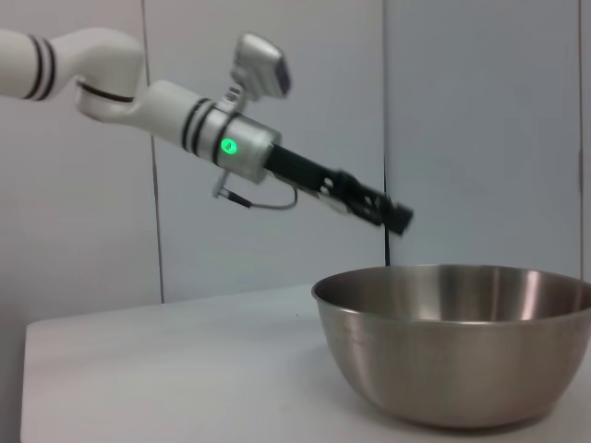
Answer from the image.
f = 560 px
The image puts the bowl seen at [462, 342] at a depth of 36.3 cm.
Of the two, the spot at pixel [132, 298] and the spot at pixel [381, 173], the one nearest the camera is the spot at pixel [132, 298].
The distance between the lens and the spot at pixel [61, 299] is 78.1 cm.
In the real scene, the bowl seen at [462, 342] and the spot at pixel [279, 188] are separated by 57.8 cm, point to point.
Of the spot at pixel [279, 188] and the spot at pixel [159, 97], the one farther from the camera is the spot at pixel [279, 188].
From the lens, the spot at pixel [281, 268] is about 92.5 cm away.
